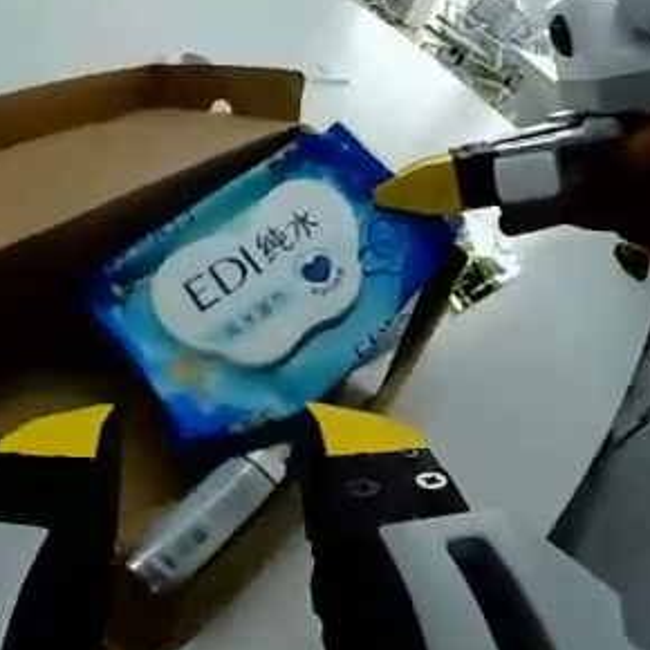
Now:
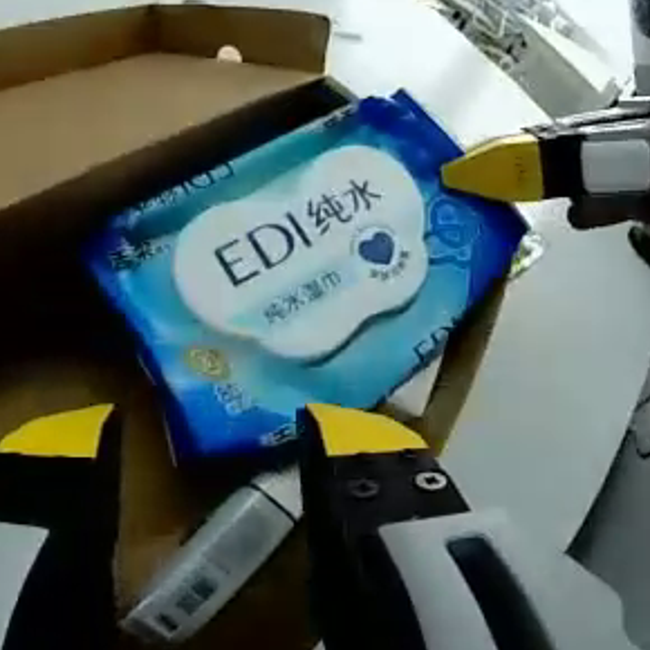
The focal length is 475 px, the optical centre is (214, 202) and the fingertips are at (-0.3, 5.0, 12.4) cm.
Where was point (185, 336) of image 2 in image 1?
[165, 354]
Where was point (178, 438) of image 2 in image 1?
[166, 428]
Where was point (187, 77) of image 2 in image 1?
[185, 128]
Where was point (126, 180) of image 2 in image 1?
[115, 225]
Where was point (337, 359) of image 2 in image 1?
[289, 364]
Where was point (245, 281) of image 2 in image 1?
[209, 306]
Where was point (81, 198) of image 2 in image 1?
[80, 241]
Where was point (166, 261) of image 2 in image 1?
[147, 295]
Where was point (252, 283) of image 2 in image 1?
[215, 307]
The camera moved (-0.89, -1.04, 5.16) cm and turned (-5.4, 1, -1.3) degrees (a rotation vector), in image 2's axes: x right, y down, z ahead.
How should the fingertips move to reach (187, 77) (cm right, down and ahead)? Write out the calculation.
Match in image 1: (185, 128)
Lens distortion: small
With the camera's turn undone = (185, 128) rotated by (5.4, -1, 1.3) degrees = (178, 80)
Parallax in x = 178 − 187 = -9 px, too small to triangulate
Depth ≈ 27.0 cm
Right of the camera ≈ -1.6 cm
Down from the camera ≈ -7.3 cm
From the fingertips = (right, down, depth) − fingertips = (-1.6, -7.3, 27.0) − (-0.3, 5.0, 12.4) = (-1.3, -12.3, 14.6) cm
Between the fingers? no
